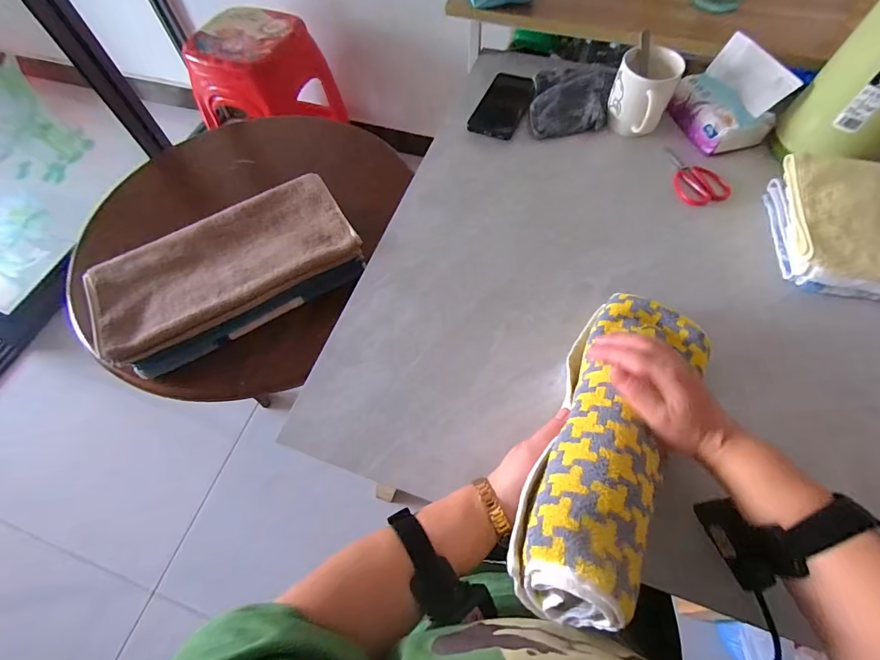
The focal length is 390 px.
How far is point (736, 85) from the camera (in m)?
0.54
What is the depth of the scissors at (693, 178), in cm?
58.3
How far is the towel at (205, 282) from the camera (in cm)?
55.7
